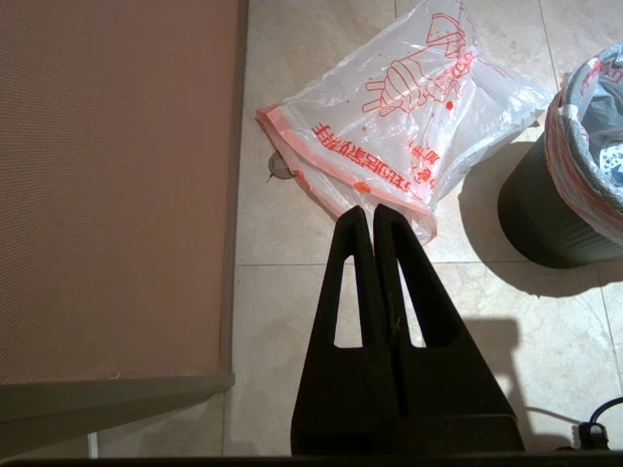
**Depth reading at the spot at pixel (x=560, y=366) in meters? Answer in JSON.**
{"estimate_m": 0.632}

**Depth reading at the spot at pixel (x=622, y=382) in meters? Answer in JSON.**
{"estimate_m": 0.622}

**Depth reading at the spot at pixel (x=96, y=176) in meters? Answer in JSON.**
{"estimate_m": 0.306}

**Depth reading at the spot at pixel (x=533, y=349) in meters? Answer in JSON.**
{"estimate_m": 0.641}

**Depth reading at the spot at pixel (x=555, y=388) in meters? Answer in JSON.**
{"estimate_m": 0.622}

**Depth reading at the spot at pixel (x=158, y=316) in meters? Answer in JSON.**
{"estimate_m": 0.397}

